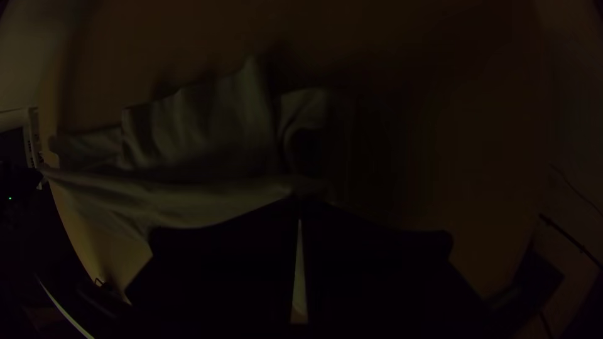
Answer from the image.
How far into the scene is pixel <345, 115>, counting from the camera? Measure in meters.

0.148 meters

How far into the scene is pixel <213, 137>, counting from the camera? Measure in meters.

0.146 meters

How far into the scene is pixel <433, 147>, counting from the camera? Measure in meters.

0.157 meters

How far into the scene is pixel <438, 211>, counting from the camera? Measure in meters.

0.166 meters

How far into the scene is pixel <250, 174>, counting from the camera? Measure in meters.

0.150 meters

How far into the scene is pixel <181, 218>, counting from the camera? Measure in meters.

0.166 meters

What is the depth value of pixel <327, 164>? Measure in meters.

0.142 meters

